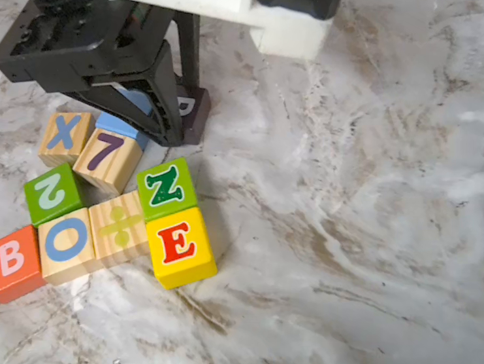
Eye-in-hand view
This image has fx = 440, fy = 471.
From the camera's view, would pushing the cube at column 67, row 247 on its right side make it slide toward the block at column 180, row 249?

No

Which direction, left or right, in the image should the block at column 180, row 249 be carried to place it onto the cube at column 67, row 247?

Left

